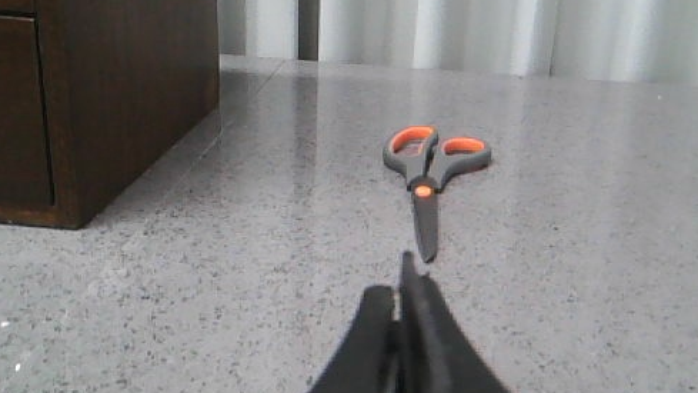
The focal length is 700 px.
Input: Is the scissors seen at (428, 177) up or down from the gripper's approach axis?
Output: down
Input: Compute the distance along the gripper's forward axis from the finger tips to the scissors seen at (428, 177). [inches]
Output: 12.7
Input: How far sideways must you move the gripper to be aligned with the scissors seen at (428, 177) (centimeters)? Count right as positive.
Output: 1.9
